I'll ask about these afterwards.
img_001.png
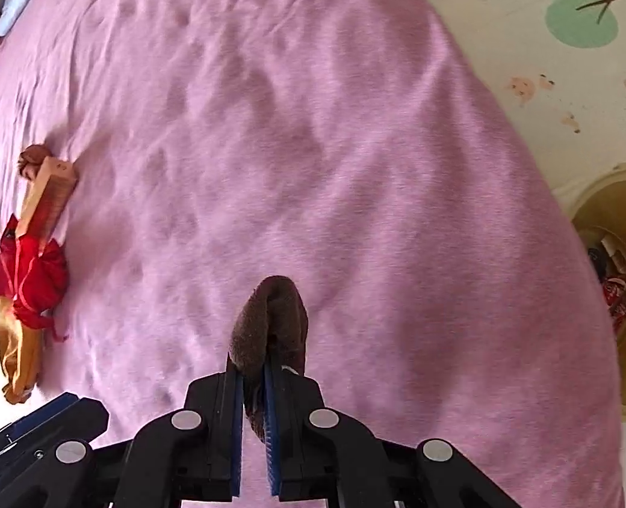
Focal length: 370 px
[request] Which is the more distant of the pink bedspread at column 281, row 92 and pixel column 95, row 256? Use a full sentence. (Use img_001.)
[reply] Seen from the camera, of the pink bedspread at column 281, row 92 and pixel column 95, row 256 the further one is pixel column 95, row 256.
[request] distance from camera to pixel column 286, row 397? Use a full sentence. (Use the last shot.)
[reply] From where the picture was taken, pixel column 286, row 397 is about 3.5 inches away.
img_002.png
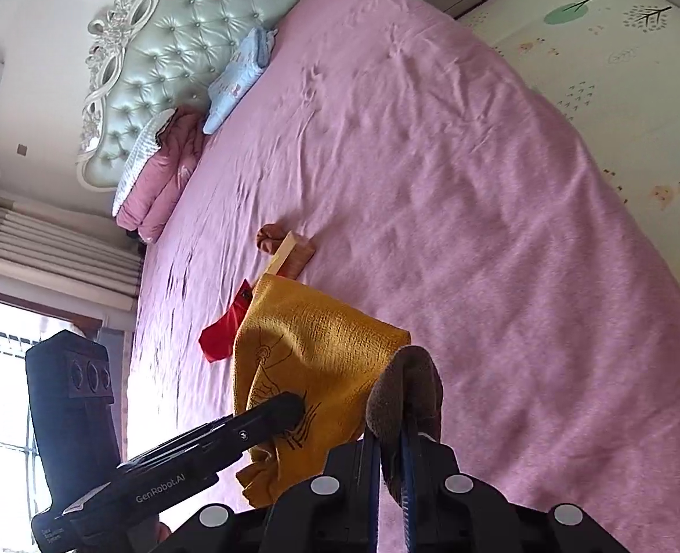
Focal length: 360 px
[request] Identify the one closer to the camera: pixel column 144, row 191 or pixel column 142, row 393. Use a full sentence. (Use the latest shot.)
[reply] In the depth comparison of pixel column 144, row 191 and pixel column 142, row 393, the closer one is pixel column 142, row 393.
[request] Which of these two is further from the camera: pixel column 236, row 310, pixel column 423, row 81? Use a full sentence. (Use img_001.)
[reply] Ranking pixel column 236, row 310 and pixel column 423, row 81 by depth, the farther comes out as pixel column 236, row 310.
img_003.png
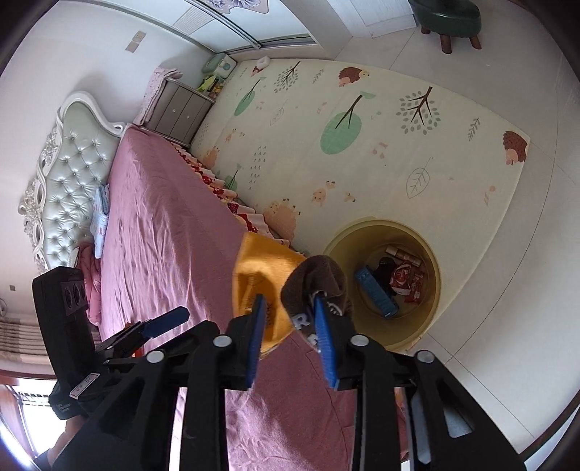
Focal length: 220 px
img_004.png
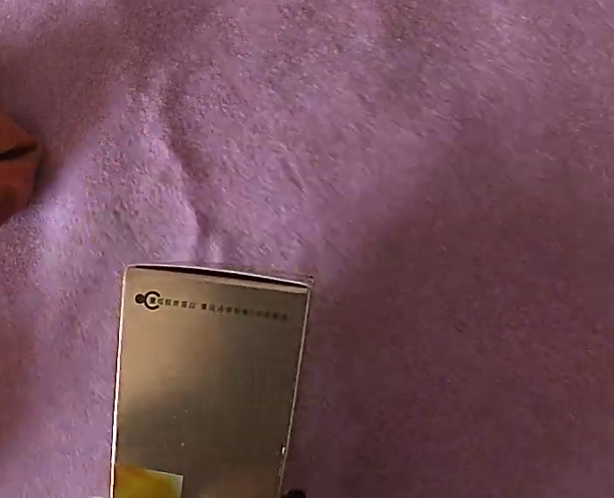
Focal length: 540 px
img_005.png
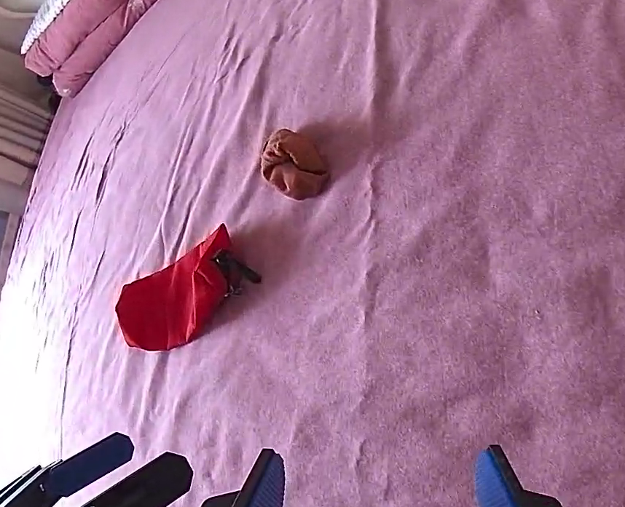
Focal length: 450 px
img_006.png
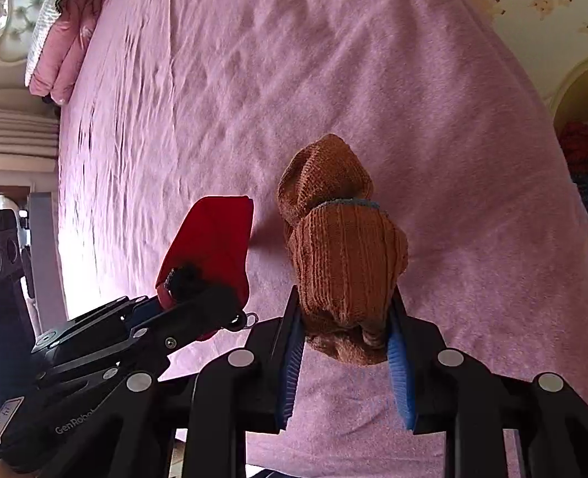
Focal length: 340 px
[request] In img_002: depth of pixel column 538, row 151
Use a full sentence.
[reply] From the lens, pixel column 538, row 151 is about 12.0 inches away.
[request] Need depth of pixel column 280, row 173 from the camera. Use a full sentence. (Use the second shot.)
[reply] Along the camera's viewing axis, pixel column 280, row 173 is 27.9 inches out.
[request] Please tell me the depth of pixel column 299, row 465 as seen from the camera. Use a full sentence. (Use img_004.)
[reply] The photo places pixel column 299, row 465 at a depth of 5.3 inches.
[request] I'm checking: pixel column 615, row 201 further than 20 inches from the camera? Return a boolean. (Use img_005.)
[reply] False
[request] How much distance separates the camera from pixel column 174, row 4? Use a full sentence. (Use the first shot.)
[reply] Pixel column 174, row 4 has a depth from the camera of 11.8 inches.
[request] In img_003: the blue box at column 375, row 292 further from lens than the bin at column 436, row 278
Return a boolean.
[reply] True
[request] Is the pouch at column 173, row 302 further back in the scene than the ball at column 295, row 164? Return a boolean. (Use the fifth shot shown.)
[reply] True
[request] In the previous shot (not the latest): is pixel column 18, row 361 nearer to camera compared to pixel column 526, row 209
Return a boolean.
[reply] False
